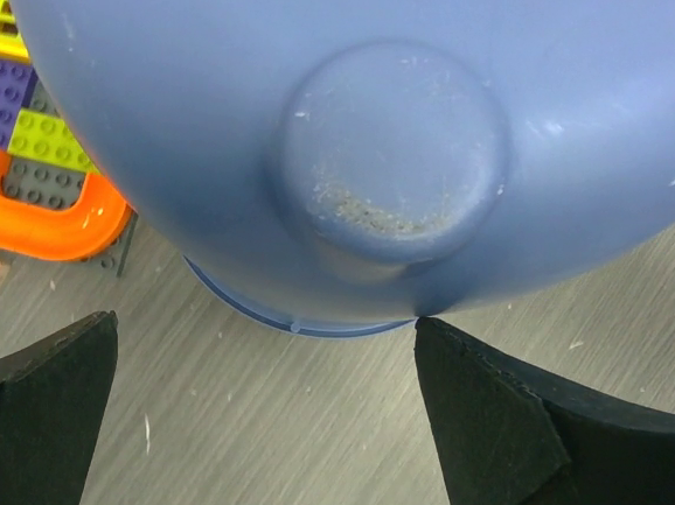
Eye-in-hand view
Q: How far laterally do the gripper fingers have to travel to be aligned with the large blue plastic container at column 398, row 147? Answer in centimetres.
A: Right: 2.3 centimetres.
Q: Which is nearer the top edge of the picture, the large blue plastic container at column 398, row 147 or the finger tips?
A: The large blue plastic container at column 398, row 147.
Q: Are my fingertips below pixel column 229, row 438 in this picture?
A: No.
